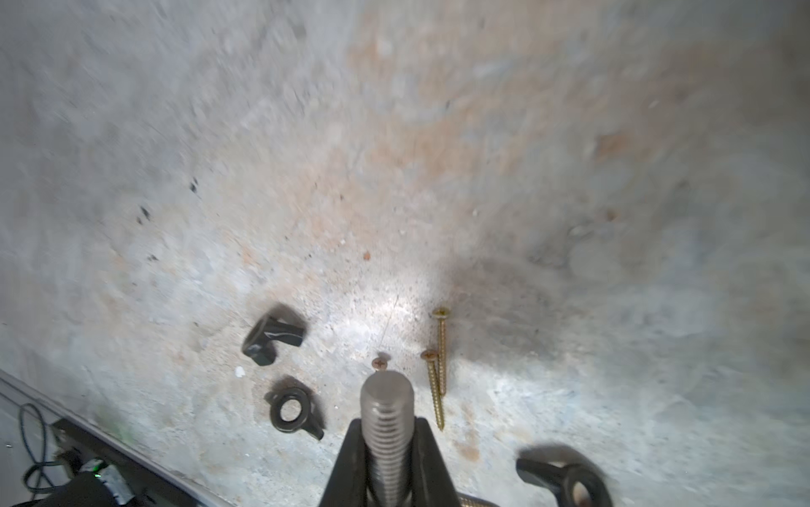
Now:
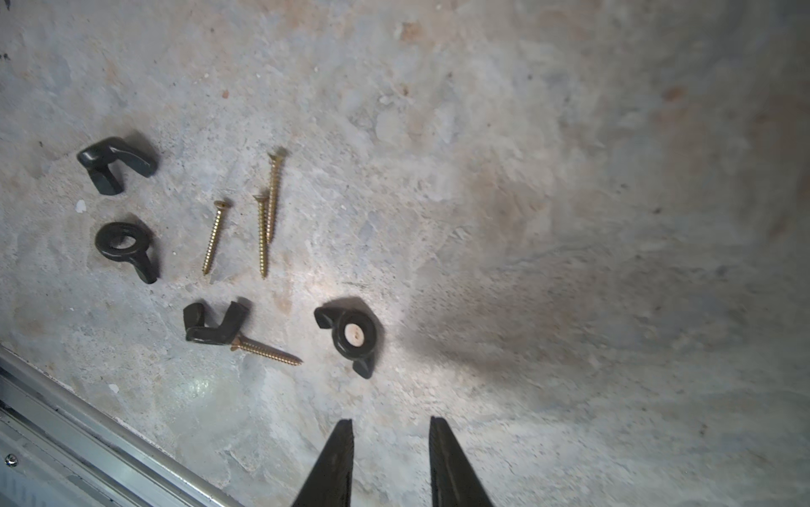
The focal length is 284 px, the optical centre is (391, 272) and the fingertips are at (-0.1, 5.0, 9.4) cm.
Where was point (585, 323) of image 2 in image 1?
out of view
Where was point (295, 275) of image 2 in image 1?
[480, 424]
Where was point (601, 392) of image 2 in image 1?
out of view
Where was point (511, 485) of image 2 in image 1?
out of view
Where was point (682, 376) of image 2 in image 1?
out of view
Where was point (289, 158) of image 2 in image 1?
[454, 309]
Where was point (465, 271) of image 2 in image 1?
[738, 415]
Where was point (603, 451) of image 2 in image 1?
out of view
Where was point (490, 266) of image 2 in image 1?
[784, 407]
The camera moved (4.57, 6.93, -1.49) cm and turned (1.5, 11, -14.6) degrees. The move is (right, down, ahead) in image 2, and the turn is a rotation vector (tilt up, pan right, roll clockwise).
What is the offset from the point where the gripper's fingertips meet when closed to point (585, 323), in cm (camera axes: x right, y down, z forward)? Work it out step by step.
Match in image 1: out of view, so can't triangulate
Depth ≈ 11.4 cm
Right of the camera = (x - centre x) · depth / focal length = (585 - 391) · 11.4 / 284 = 7.8 cm
Down from the camera = (y - centre y) · depth / focal length = (323 - 272) · 11.4 / 284 = 2.0 cm
From the fingertips = (right, down, depth) - fingertips = (7.8, 2.0, 11.4) - (-0.1, 5.0, 9.4) = (7.9, -3.0, 2.0) cm
Between the fingers? no
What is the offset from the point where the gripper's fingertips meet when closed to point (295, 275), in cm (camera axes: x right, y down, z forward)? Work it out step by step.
Match in image 1: (480, 424)
Lens distortion: small
Without the rotation = (480, 424) rotated by (-1.5, -11, 14.6) degrees = (383, 440)
Disparity in y = 440 - 275 = 165 px
Pixels from centre = 440 - 272 = 168 px
Depth = (focal length · move down - pixels from centre · move ahead) / disparity = (284 · 6.93 - 168 · (-1.49)) / 165 = (1968.12 - (-250.32)) / 165 = 2218.44 / 165 = 13.4 cm
Right of the camera = (x - centre x) · depth / focal length = (295 - 391) · 13.4 / 284 = -4.5 cm
Down from the camera = (y - centre y) · depth / focal length = (275 - 272) · 13.4 / 284 = 0.1 cm
From the fingertips = (right, down, depth) - fingertips = (-4.5, 0.1, 13.4) - (-0.1, 5.0, 9.4) = (-4.4, -4.9, 4.0) cm
Between the fingers? no
